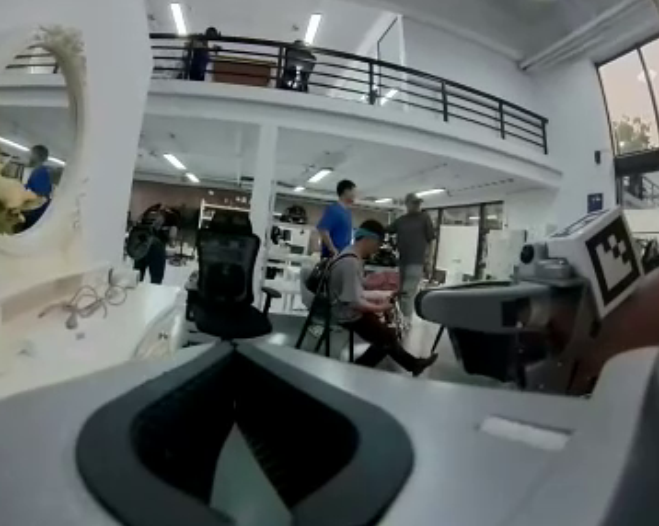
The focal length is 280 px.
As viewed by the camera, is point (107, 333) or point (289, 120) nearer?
point (107, 333)

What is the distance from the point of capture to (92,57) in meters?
0.566

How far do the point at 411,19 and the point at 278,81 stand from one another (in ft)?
9.362

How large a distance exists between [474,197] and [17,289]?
6965 mm

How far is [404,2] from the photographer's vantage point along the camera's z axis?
11.332ft

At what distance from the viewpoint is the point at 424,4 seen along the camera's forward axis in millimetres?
3500

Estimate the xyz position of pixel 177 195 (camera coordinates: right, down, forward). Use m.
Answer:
(-2.976, -1.298, 4.833)

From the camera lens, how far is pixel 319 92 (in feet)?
11.531

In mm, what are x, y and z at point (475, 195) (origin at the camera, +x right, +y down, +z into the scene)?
(3206, -1314, 5989)

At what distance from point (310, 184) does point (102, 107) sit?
4451 millimetres

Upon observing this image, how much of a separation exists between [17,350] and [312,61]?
4.283 meters

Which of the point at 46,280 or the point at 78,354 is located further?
the point at 46,280

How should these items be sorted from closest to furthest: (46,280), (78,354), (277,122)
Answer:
(78,354), (46,280), (277,122)

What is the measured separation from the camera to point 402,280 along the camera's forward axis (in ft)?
11.636

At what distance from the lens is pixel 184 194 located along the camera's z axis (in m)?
4.878

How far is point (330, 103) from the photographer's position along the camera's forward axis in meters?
3.244

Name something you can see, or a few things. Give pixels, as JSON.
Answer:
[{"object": "oval mirror", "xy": [23, 157]}]

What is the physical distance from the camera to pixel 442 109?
3.990 m
